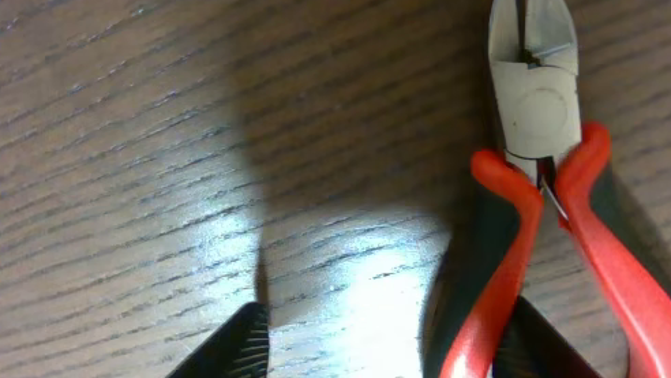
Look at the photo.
1. Report the depth value at the surface at column 32, row 26.
~7.8 centimeters.
2. Checking: how far is the surface at column 135, row 18 from my camera right now?
~7.6 centimeters.
3. How far from the camera would you say the surface at column 326, row 254 is?
~9.4 centimeters.
